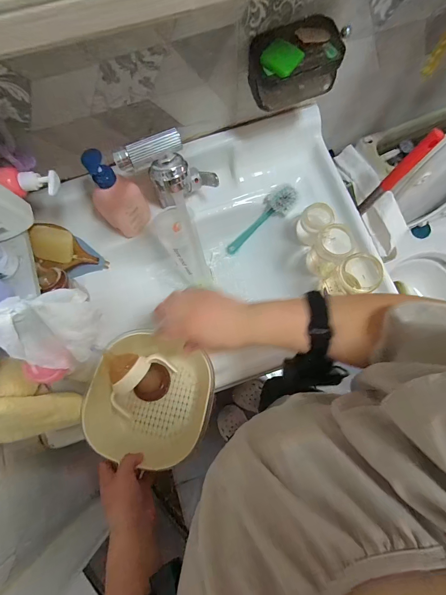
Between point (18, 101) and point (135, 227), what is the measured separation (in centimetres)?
25.7

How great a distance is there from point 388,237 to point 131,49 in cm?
61.6

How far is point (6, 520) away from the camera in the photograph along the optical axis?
0.41 m

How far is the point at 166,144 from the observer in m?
0.34

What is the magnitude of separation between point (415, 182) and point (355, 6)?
1.208 ft

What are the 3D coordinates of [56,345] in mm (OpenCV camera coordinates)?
(-235, 67, 417)

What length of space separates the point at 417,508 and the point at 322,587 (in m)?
0.07

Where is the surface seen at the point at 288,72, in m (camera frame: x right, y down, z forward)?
(0.094, -0.327, 0.431)

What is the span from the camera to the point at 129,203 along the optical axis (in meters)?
0.55

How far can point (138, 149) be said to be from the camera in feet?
1.10

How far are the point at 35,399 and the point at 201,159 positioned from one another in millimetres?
528

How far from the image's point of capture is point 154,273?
2.361ft

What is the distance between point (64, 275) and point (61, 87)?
0.29 m

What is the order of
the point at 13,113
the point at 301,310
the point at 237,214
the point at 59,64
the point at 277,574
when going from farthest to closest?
the point at 237,214 > the point at 13,113 > the point at 59,64 > the point at 301,310 > the point at 277,574

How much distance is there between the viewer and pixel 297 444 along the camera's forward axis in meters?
0.25

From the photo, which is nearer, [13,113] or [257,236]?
[13,113]

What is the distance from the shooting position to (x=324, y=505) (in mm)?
197

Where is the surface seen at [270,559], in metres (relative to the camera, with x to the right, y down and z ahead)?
(0.032, 0.176, 0.199)

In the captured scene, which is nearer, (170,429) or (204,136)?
(170,429)

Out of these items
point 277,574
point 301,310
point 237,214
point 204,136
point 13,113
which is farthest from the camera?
point 237,214

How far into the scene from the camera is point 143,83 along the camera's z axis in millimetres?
462

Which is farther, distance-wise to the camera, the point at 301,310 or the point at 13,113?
the point at 13,113

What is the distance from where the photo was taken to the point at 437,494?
151 millimetres
